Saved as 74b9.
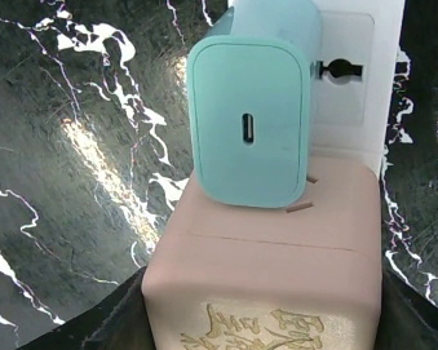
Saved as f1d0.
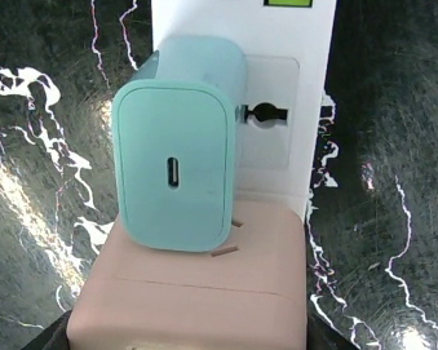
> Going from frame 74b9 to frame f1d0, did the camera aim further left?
no
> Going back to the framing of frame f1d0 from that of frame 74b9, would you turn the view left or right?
right
